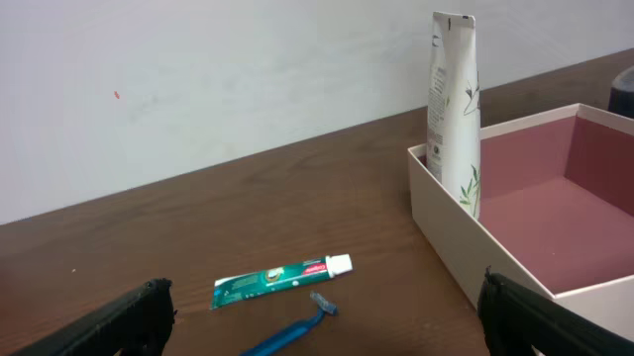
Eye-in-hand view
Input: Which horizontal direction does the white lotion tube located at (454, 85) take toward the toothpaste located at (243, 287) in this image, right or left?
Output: left
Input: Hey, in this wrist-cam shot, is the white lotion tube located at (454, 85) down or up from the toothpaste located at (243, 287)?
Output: up
